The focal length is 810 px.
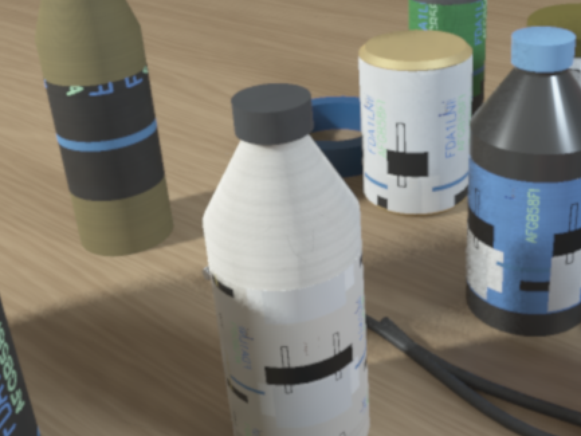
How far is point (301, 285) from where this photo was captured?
0.308m

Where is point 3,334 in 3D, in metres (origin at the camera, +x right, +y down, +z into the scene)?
(-0.099, 0.040, 0.296)

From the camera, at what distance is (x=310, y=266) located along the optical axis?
1.002ft

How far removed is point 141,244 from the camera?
528 mm

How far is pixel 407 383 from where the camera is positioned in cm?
40.1

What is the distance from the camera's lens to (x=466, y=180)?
54.1 cm

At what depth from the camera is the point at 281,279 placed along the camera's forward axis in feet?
1.004

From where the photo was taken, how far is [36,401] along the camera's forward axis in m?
0.417

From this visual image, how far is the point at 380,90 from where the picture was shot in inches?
19.72

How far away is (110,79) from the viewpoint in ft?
1.553
